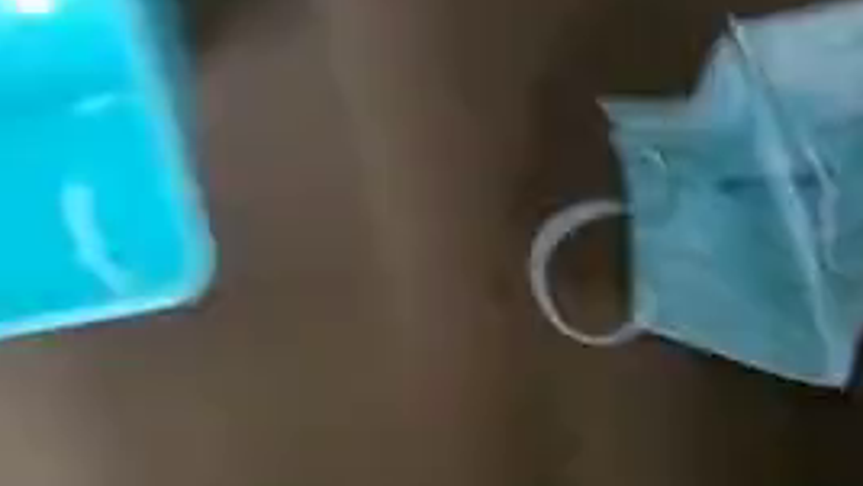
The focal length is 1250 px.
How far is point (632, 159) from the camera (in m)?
0.413
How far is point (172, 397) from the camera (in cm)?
44.6
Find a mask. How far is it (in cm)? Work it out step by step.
Location: (764, 201)
Edges: (700, 350), (758, 20)
Size in pixels = √((758 − 700)² + (350 − 20)²) = 335 px
Physical size ≈ 11.2 cm
Distance from the camera = focal length × physical size ÷ size in pixels = 1250 × 11.2 ÷ 335 = 41.8 cm
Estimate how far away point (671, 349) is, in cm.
45.9
